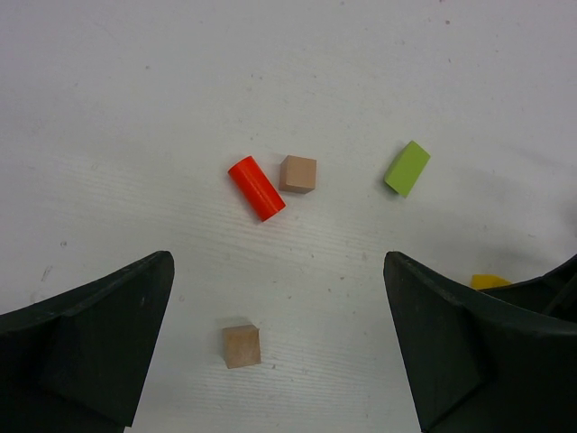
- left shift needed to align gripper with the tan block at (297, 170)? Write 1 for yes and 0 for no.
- 0
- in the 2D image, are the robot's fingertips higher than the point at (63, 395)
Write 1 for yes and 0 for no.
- 1.
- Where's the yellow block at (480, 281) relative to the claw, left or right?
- Right.
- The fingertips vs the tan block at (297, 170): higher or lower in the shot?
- Lower.
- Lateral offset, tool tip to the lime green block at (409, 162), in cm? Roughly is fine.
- 12 centimeters right.
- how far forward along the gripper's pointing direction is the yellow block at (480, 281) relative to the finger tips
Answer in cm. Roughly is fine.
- 10 centimeters.
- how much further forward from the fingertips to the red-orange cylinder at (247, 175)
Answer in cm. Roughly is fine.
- 13 centimeters.
